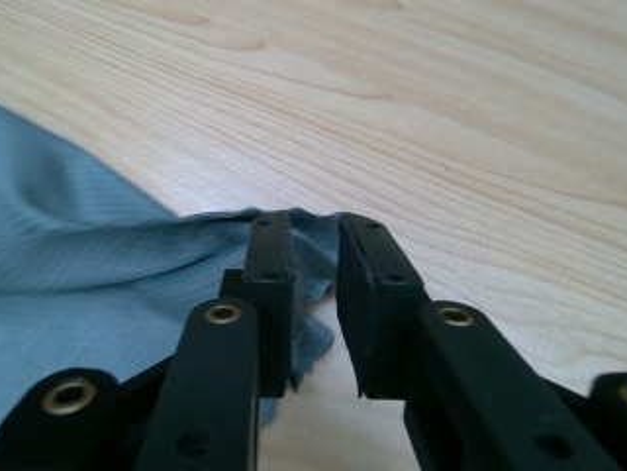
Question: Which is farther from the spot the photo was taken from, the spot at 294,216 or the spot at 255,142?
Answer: spot at 255,142

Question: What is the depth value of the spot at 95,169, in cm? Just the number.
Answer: 15.8

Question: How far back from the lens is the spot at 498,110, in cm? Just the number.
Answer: 19.4

